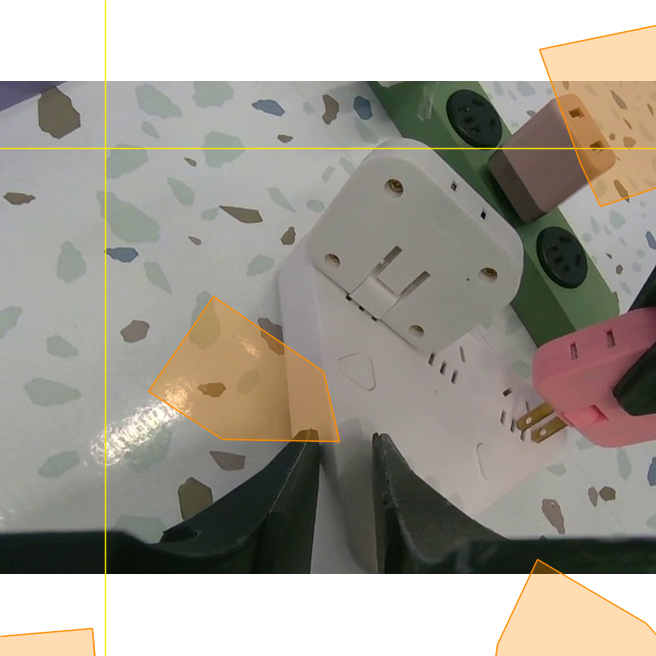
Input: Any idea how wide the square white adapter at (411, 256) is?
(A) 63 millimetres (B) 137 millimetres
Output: (A)
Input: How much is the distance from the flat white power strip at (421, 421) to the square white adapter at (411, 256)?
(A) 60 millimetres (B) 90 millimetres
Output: (A)
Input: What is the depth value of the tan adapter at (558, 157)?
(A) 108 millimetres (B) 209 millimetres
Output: (B)
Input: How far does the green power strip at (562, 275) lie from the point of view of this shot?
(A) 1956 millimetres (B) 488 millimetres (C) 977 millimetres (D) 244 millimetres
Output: (D)
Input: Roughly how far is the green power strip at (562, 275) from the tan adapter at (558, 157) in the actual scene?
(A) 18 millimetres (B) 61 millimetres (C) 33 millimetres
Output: (B)
